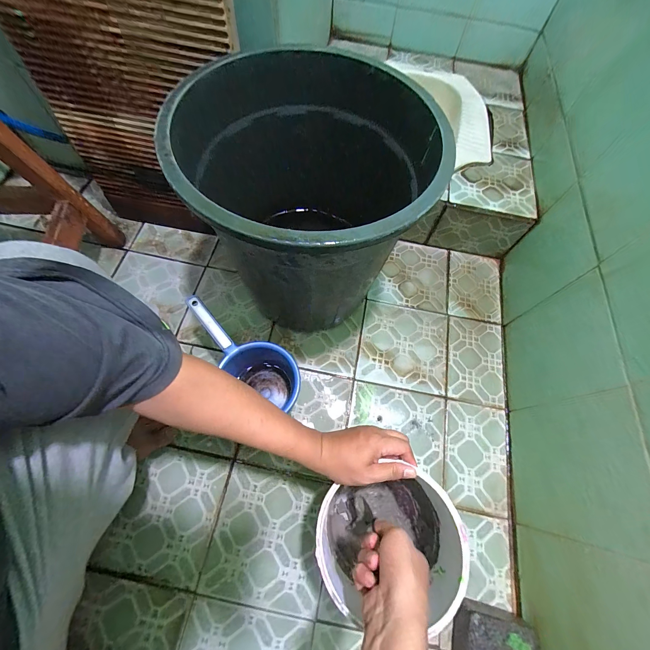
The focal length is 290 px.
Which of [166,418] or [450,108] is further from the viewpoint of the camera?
[450,108]

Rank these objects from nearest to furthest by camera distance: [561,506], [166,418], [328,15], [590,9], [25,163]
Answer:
[166,418] < [561,506] < [25,163] < [590,9] < [328,15]

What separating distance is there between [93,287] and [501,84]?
1.309m

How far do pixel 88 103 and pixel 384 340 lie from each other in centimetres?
79.7

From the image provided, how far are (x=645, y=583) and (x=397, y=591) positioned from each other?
311 millimetres

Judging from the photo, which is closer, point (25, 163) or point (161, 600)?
point (161, 600)

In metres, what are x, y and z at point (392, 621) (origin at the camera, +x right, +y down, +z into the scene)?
(0.058, 0.256, 0.253)

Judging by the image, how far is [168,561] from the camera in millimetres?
500

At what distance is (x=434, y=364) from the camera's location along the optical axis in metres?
0.662

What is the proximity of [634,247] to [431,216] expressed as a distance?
371mm

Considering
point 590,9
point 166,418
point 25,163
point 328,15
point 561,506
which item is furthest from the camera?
point 328,15

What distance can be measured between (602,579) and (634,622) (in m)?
0.045

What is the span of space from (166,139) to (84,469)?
0.406 m

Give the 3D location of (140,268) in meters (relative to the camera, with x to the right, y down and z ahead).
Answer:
(-0.461, -0.140, 0.732)

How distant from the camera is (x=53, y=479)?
29.1 cm

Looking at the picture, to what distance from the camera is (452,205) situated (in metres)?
0.681

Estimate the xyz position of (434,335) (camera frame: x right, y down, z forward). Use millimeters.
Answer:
(257, 25, 690)

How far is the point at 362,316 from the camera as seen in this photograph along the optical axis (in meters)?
0.697

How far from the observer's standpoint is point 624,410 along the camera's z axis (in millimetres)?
396

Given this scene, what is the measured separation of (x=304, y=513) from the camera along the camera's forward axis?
1.760 ft

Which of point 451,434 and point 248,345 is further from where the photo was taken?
point 451,434

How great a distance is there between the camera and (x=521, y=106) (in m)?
0.853

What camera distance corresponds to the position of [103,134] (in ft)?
2.106
